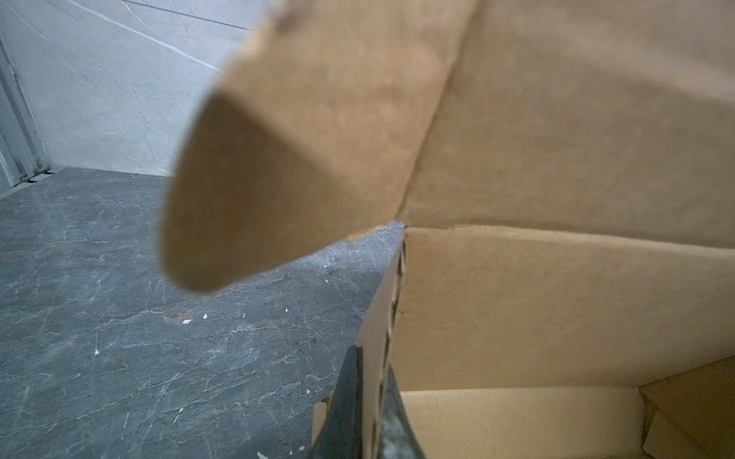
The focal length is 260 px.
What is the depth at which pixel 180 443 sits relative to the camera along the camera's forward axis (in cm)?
16.8

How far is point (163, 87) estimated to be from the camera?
40.0 centimetres

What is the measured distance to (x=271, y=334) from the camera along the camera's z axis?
0.789 feet

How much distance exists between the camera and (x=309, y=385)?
0.211 meters

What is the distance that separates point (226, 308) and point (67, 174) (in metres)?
0.363

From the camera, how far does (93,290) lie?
24.3cm

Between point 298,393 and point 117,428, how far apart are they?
11.5cm

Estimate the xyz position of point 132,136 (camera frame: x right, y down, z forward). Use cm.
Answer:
(-38.7, -12.4, 42.3)

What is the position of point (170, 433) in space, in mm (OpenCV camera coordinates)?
(-130, 135, 171)

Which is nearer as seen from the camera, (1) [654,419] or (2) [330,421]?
(2) [330,421]

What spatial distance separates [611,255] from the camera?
0.079 metres

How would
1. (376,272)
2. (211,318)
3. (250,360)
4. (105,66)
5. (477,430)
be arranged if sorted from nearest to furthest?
(477,430) → (250,360) → (211,318) → (376,272) → (105,66)

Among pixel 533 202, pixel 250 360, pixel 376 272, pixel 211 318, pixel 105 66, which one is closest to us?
pixel 533 202

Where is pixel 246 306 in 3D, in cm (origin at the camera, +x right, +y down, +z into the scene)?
(-12.2, 8.4, 26.1)

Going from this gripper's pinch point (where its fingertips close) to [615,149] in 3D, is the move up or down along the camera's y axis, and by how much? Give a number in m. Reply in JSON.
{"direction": "up", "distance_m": 0.063}

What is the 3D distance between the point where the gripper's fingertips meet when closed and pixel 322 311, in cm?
19.0

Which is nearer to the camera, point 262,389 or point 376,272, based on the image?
point 262,389

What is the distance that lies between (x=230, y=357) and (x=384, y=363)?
0.205 metres

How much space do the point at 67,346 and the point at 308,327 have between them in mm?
184

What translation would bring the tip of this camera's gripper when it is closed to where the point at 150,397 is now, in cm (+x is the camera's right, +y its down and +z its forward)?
(-15.5, 7.0, 9.0)

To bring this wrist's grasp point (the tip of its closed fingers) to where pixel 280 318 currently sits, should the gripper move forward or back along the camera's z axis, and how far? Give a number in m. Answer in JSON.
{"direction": "forward", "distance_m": 0.162}

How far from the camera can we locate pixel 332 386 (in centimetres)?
21.4

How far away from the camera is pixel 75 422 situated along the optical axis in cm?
16.7

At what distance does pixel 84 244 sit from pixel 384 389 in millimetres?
385

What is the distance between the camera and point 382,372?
6.7cm

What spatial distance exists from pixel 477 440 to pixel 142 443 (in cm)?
22.8
